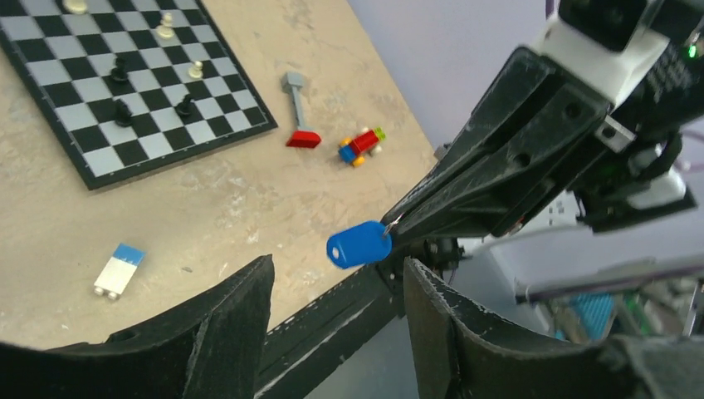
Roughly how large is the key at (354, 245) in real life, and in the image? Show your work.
Actual span ≈ 3.6 cm
Opposite edges: (327, 252), (390, 237)
Span in the image = √((390 - 327)² + (252 - 237)²) = 65 px
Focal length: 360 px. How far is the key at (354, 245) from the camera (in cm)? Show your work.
Depth = focal length · actual span / span in the image = 360 · 3.6 / 65 = 19.9 cm
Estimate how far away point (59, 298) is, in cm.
42.5
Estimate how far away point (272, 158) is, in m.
0.66
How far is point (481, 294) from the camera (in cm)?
84.9
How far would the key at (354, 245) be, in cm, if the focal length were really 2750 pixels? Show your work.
Depth = focal length · actual span / span in the image = 2750 · 3.6 / 65 = 152.3 cm
